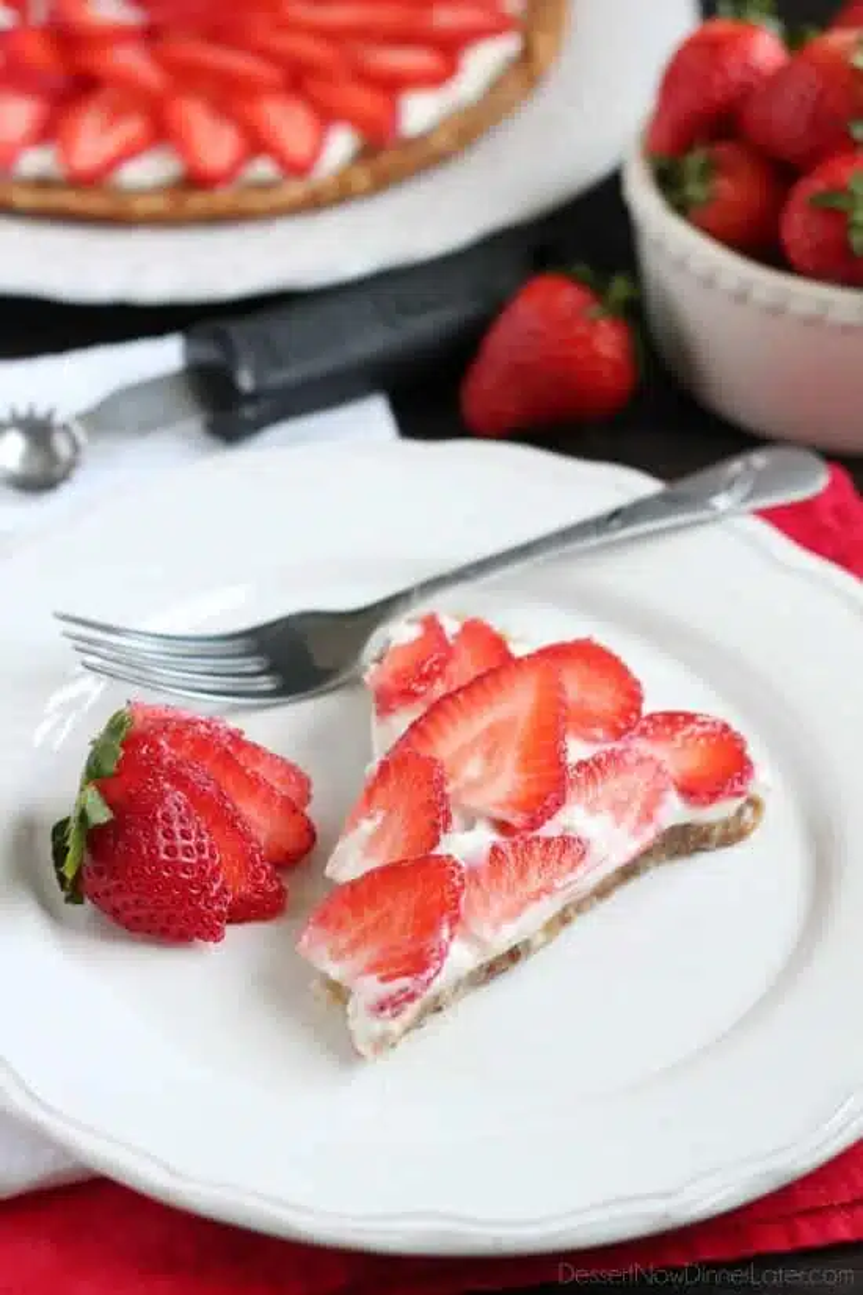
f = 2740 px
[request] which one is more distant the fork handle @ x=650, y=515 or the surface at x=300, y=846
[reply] the fork handle @ x=650, y=515
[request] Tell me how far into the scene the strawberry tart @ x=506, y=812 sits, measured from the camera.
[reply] 22.0 inches
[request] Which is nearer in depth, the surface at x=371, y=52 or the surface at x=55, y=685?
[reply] the surface at x=55, y=685
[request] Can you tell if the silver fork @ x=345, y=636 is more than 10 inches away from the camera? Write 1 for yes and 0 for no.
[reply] 1
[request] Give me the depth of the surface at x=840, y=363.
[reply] 27.8 inches
